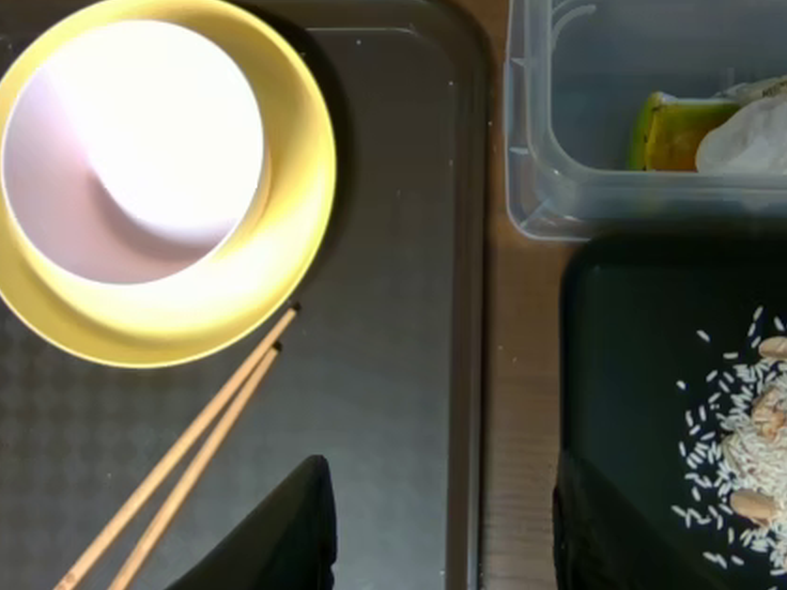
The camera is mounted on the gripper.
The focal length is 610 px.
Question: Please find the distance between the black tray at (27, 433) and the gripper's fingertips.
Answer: I'd put it at 11.8 inches.

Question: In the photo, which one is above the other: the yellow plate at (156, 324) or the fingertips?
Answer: In the photo, the yellow plate at (156, 324) is above the fingertips.

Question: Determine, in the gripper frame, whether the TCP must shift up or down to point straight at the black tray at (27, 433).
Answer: Move the gripper down.

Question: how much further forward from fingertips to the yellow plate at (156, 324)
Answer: 7.7 inches.

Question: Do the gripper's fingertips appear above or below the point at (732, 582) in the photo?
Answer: The gripper's fingertips appear above the point at (732, 582) in the photo.

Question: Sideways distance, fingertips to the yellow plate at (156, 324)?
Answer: I'd say 5.5 inches to the left.

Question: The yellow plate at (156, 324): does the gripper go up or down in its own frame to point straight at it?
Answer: Shift down.

